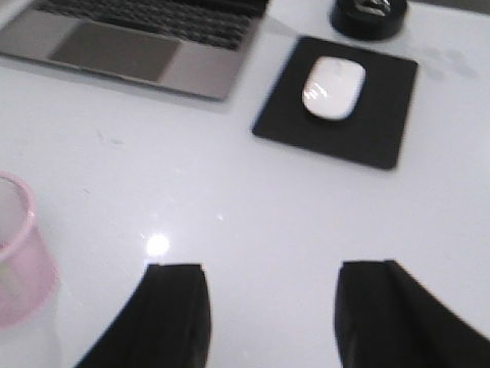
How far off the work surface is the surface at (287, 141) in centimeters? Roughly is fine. Its height is 0cm.
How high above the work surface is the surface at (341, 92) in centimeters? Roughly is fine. Its height is 2cm.
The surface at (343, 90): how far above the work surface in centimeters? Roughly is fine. Its height is 2cm.
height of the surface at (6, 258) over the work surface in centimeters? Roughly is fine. Its height is 9cm.
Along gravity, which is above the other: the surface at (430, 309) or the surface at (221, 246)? The surface at (430, 309) is higher.
